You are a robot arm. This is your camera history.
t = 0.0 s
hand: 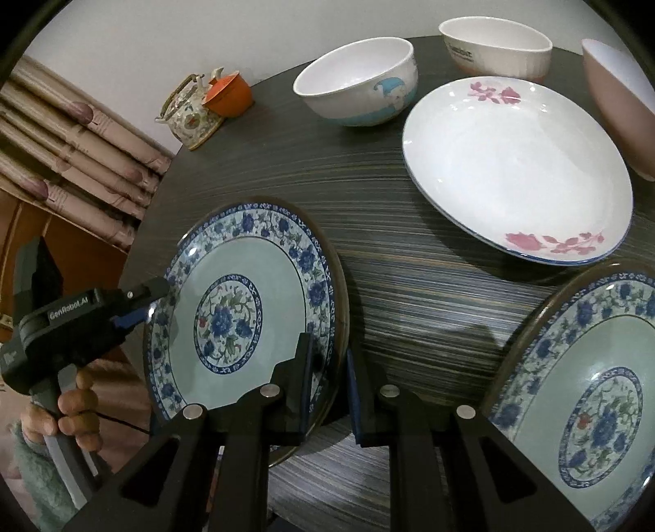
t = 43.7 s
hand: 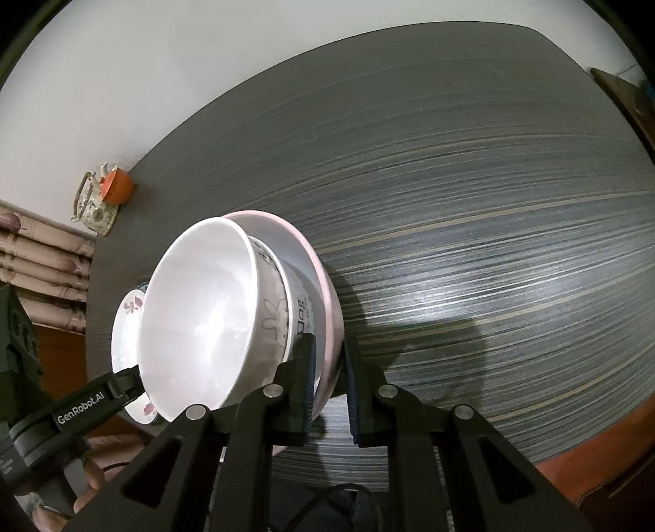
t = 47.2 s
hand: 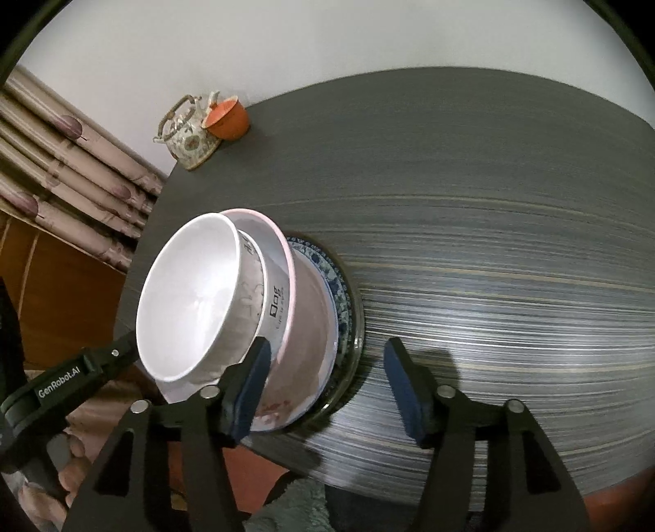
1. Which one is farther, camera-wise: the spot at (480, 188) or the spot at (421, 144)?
The spot at (421, 144).
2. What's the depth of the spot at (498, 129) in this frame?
21.0 centimeters.
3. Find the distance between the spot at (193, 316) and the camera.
16.9 centimeters.
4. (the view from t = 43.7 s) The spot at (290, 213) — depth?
24.8 centimeters.
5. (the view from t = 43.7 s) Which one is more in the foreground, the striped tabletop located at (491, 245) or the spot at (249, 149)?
The striped tabletop located at (491, 245).
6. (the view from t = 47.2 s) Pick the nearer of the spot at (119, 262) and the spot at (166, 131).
The spot at (166, 131).
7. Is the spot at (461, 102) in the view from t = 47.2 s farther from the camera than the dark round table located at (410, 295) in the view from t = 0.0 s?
Yes.
